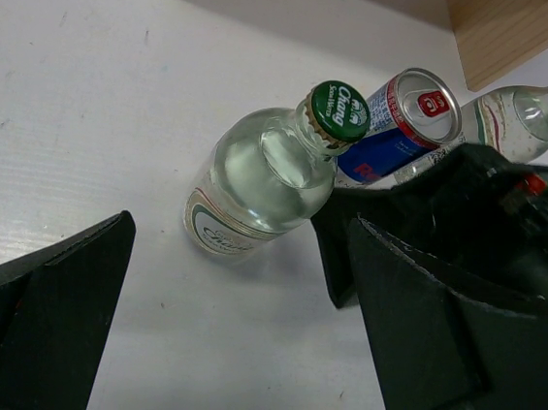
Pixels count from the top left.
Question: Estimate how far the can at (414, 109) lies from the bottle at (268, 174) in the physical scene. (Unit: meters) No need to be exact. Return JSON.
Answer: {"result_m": 0.11}

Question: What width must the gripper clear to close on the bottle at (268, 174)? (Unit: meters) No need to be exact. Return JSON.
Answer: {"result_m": 0.06}

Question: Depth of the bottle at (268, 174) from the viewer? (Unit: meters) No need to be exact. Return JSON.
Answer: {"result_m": 0.17}

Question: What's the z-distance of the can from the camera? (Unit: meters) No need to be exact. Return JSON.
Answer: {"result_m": 0.22}

